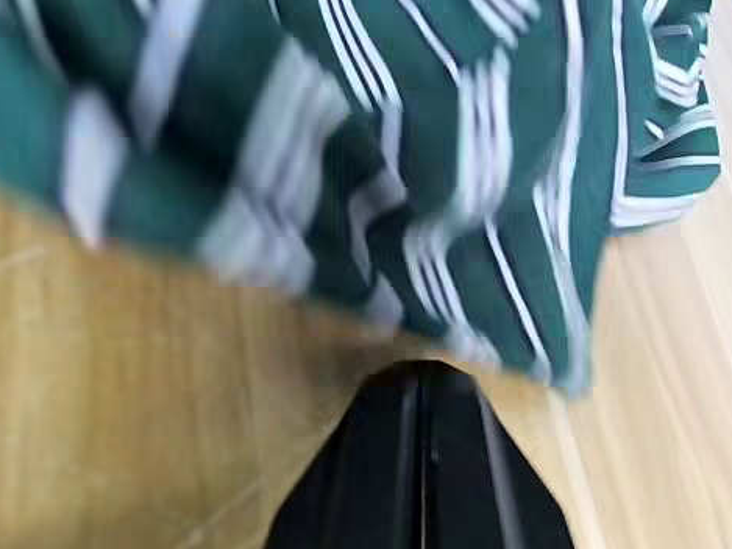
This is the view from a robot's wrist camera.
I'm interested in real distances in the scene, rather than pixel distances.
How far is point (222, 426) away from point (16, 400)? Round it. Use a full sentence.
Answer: Taking depth into account, point (222, 426) and point (16, 400) are 3 centimetres apart.
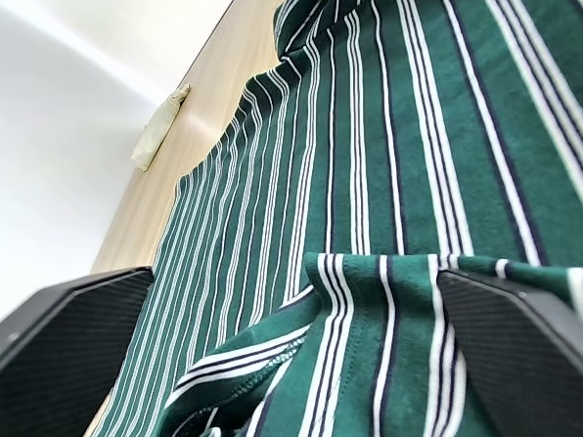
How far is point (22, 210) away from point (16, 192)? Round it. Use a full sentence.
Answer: Taking depth into account, point (22, 210) and point (16, 192) are 4 centimetres apart.
